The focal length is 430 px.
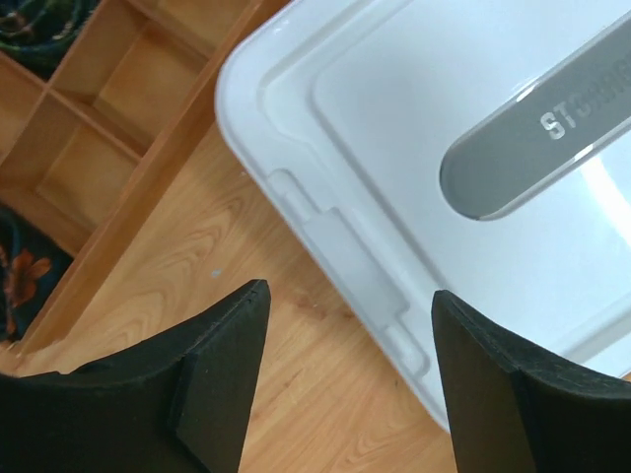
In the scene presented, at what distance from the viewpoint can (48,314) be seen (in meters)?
0.319

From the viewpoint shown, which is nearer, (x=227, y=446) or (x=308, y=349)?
(x=227, y=446)

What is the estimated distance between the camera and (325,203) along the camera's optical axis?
7.13 inches

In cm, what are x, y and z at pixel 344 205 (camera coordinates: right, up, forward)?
(1.3, 1.3, 18.0)

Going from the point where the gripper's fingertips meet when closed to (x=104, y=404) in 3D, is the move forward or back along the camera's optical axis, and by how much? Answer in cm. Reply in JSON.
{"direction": "back", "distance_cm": 9.5}

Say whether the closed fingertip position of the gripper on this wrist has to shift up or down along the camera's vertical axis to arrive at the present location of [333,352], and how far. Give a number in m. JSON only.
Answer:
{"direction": "down", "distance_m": 0.074}

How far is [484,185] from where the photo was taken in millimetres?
171

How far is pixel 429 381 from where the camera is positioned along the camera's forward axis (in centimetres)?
18.0

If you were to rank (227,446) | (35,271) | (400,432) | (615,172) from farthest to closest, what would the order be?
(400,432) > (35,271) > (615,172) > (227,446)

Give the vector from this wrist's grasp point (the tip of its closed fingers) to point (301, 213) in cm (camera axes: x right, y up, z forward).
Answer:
(-1.8, 3.0, 3.4)

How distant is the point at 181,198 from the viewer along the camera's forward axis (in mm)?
351

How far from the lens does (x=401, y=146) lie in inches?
6.88

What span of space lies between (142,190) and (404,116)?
218 millimetres

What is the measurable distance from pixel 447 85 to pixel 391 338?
10.8 centimetres

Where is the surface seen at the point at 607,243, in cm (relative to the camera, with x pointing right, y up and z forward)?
(12.1, -0.3, 16.5)

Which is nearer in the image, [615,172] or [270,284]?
[615,172]

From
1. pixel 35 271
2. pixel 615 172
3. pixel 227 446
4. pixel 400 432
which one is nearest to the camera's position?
pixel 227 446

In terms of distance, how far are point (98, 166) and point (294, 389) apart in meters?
0.240

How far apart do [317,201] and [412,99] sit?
0.058 meters

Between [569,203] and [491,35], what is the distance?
0.075 metres

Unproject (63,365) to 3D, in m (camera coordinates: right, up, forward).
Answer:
(-0.211, -0.109, 0.373)

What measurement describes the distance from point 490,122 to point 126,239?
289 millimetres

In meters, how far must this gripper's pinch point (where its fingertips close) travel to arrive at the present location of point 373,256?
0.036

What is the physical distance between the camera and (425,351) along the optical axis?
0.587 feet

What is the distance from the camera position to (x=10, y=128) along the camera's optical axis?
362 mm

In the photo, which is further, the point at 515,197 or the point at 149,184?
the point at 149,184

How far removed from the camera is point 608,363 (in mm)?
168
